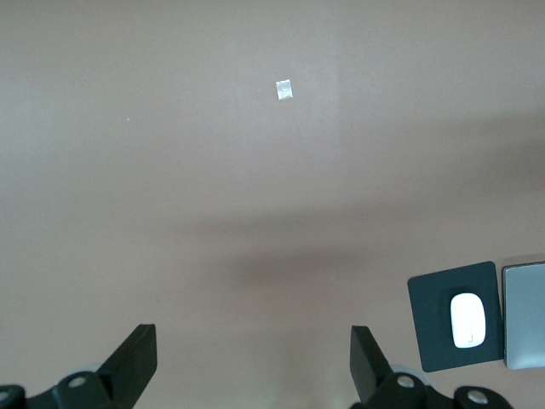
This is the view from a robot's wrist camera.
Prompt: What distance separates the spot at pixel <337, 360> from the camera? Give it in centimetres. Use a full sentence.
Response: In this image, the depth of the spot at pixel <337, 360> is roughly 65.4 centimetres.

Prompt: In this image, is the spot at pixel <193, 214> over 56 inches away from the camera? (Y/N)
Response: N

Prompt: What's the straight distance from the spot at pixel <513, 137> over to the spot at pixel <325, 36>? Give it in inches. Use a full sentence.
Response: The real-world distance between the spot at pixel <513, 137> and the spot at pixel <325, 36> is approximately 14.2 inches.

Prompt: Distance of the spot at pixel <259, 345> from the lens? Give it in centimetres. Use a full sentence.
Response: The spot at pixel <259, 345> has a depth from the camera of 65.5 centimetres.

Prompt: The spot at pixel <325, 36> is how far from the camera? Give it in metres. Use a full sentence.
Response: The estimated depth of the spot at pixel <325, 36> from the camera is 0.537 metres.

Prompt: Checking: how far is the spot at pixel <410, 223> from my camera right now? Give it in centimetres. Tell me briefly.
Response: The depth of the spot at pixel <410, 223> is 59.3 centimetres.

